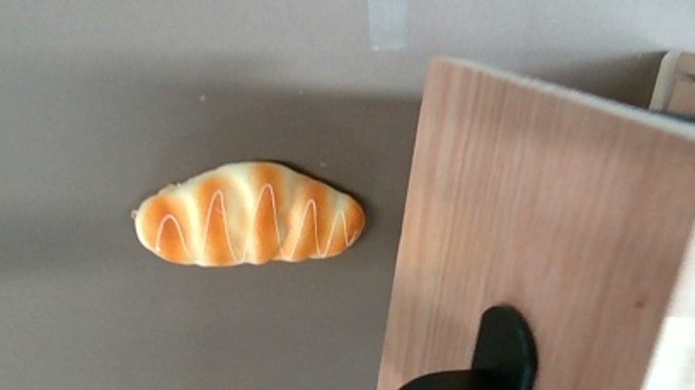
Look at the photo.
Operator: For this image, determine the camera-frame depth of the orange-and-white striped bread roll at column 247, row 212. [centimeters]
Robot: 37.8 cm
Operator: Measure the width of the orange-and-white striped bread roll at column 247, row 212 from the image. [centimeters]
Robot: 5.9 cm
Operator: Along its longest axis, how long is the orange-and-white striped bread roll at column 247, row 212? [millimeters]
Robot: 132 mm
